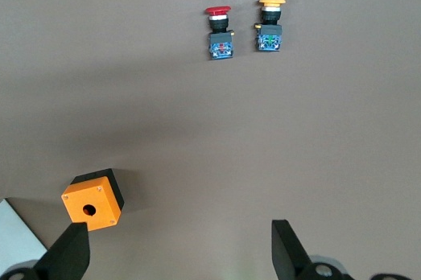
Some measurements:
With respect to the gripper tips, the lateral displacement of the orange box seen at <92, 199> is 16.4 centimeters left.
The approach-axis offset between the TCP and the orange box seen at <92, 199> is 33.5 centimeters.
